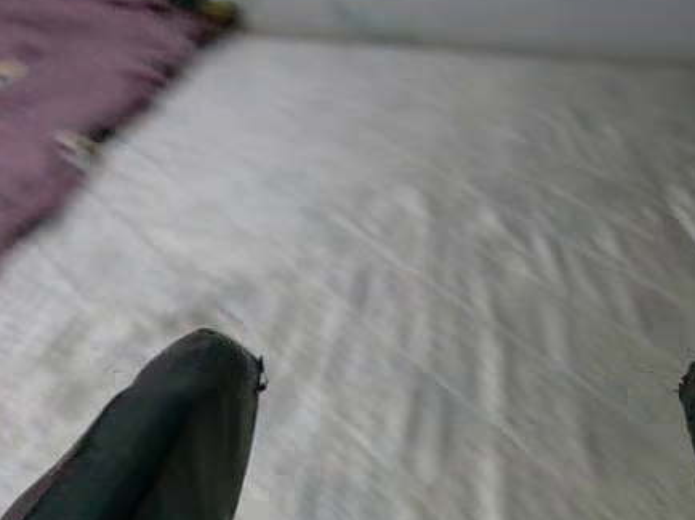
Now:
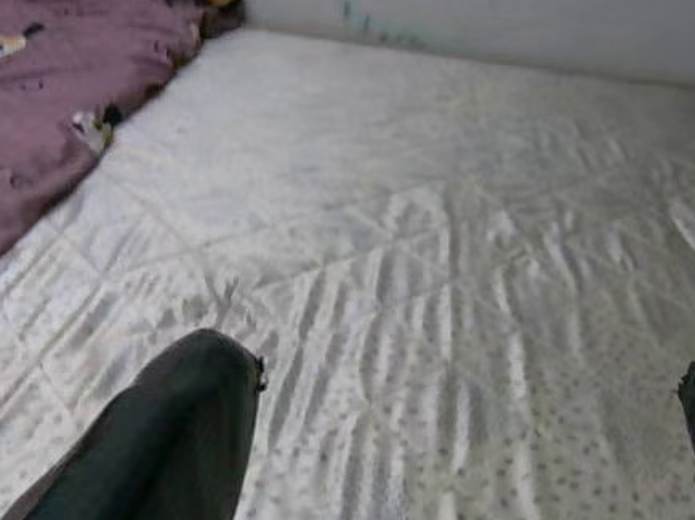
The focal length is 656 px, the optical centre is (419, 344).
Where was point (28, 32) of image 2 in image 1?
[25, 57]
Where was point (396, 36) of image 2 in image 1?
[392, 33]
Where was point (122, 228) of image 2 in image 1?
[104, 246]
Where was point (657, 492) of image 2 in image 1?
[632, 498]
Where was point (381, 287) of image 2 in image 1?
[357, 293]
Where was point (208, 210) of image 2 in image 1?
[190, 223]
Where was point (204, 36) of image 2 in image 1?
[197, 46]
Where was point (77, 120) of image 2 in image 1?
[65, 141]
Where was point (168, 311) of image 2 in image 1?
[142, 328]
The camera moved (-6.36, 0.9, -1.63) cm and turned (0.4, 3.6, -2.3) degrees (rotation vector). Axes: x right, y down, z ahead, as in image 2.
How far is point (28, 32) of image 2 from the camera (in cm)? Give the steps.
In image 1: (25, 57)
Lens distortion: small
With the camera's turn undone = (25, 57) rotated by (-0.4, -3.6, 2.3) degrees = (-20, 34)
Disparity in x = -20 - 28 = -48 px
Pixels from centre = -20 - 419 = -439 px
Depth = (focal length · move right - pixels from centre · move ahead) / disparity = (656 · (-6.36) - (-439) · (-1.63)) / (-48) = (-4172.16 - 715.57) / (-48) = -4887.73 / (-48) = 101.8 cm
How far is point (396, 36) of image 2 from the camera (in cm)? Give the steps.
In image 1: (392, 33)
Lens distortion: small
With the camera's turn undone = (392, 33) rotated by (-0.4, -3.6, 2.3) degrees = (363, 36)
Disparity in x = 363 - 396 = -33 px
Pixels from centre = 363 - 419 = -56 px
Depth = (focal length · move right - pixels from centre · move ahead) / disparity = (656 · (-6.36) - (-56) · (-1.63)) / (-33) = (-4172.16 - 91.28) / (-33) = -4263.44 / (-33) = 129.2 cm
